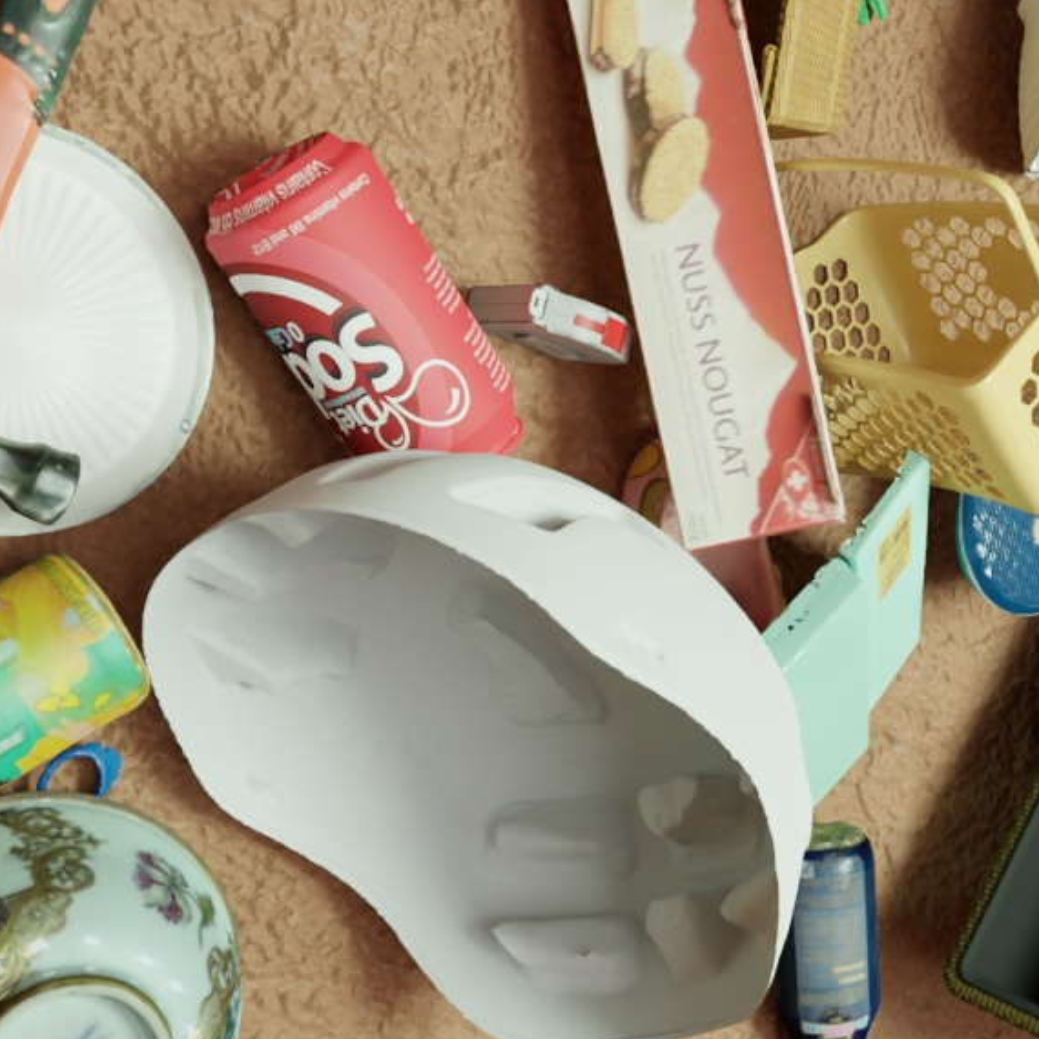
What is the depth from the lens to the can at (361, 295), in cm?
68.5
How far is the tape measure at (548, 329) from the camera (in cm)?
74.2
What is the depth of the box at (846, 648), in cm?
82.3
